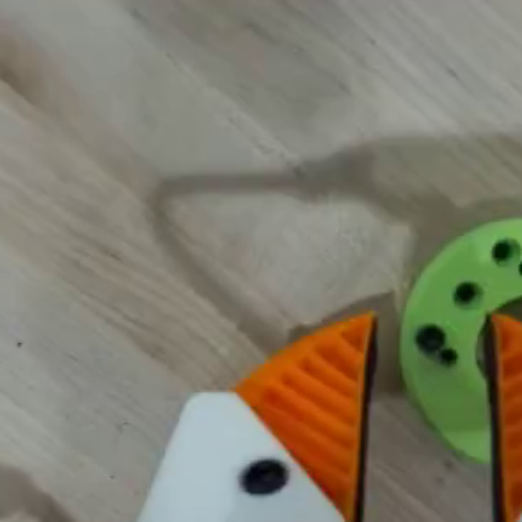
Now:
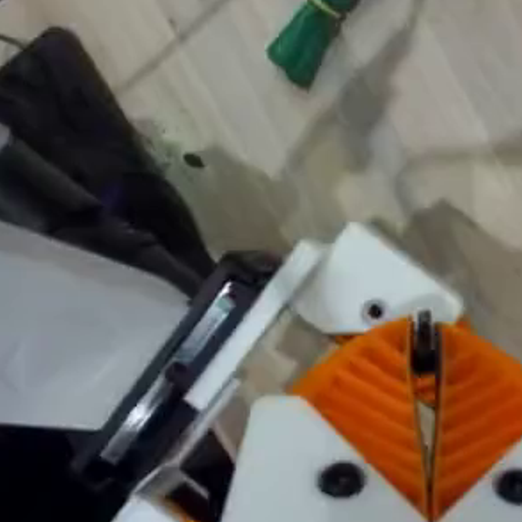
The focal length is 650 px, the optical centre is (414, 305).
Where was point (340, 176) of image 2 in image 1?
out of view
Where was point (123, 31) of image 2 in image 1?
out of view
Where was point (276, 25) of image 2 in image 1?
out of view
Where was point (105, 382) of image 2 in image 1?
out of view
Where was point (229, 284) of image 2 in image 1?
out of view
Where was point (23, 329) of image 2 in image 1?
out of view
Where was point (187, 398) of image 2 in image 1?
out of view
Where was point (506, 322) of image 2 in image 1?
out of view
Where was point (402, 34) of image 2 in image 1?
out of view
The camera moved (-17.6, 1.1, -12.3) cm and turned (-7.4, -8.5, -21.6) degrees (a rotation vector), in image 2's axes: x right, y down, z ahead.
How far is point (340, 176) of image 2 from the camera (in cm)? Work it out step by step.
Match in image 1: out of view, so can't triangulate
Estimated depth ≈ 40.0 cm
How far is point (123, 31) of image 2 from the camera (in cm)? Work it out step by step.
Match in image 1: out of view, so can't triangulate
Estimated depth ≈ 40.7 cm
